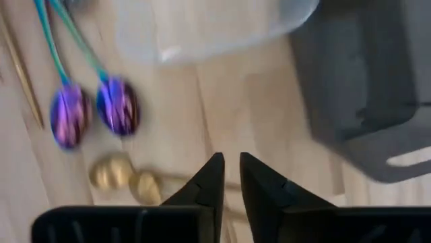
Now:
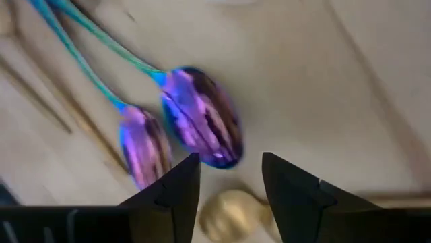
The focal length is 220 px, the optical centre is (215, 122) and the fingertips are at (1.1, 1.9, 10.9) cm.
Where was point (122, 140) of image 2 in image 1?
[55, 101]
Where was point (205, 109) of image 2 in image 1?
[125, 103]
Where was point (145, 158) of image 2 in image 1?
[72, 119]
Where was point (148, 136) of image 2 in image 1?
[80, 104]
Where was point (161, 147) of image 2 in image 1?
[86, 114]
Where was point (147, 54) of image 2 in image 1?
[101, 58]
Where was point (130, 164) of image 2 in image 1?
[57, 120]
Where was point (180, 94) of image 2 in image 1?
[114, 91]
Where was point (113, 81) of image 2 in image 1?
[66, 61]
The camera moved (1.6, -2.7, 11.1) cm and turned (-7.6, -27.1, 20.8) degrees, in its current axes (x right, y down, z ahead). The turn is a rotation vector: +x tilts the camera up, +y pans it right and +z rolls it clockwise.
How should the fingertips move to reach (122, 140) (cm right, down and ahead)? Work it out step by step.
Same point in image 1: (55, 101)
Lens distortion: small
With the camera's turn undone = (55, 101) rotated by (7.6, 27.1, -20.8) degrees = (176, 109)
Shift in x = 176 - 122 = 54 px
Pixels from centre = 176 - 215 = -39 px
Depth = (focal length * move right - pixels from centre * move ahead) / shift = (220 * 1.6 - (-39) * 11.1) / 54 = (352 - (-432.9)) / 54 = 784.9 / 54 = 14.5 cm
Right of the camera = (x - centre x) * depth / focal length = (122 - 215) * 14.5 / 220 = -6.1 cm
Down from the camera = (y - centre y) * depth / focal length = (140 - 122) * 14.5 / 220 = 1.2 cm
From the fingertips = (right, down, depth) - fingertips = (-6.1, 1.2, 14.5) - (1.1, 1.9, 10.9) = (-7.2, -0.7, 3.6) cm
Between the fingers? no
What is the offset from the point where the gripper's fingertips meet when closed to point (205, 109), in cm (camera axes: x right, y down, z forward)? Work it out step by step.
Same point in image 1: (125, 103)
Lens distortion: small
With the camera's turn undone = (125, 103) rotated by (7.6, 27.1, -20.8) degrees = (225, 89)
Shift in x = 225 - 205 = 20 px
Pixels from centre = 225 - 215 = 10 px
Depth = (focal length * move right - pixels from centre * move ahead) / shift = (220 * 1.6 - 10 * 11.1) / 20 = (352 - 111) / 20 = 241 / 20 = 12.1 cm
Right of the camera = (x - centre x) * depth / focal length = (205 - 215) * 12.1 / 220 = -0.6 cm
Down from the camera = (y - centre y) * depth / focal length = (109 - 122) * 12.1 / 220 = -0.7 cm
From the fingertips = (right, down, depth) - fingertips = (-0.6, -0.7, 12.1) - (1.1, 1.9, 10.9) = (-1.7, -2.6, 1.2) cm
Between the fingers? no
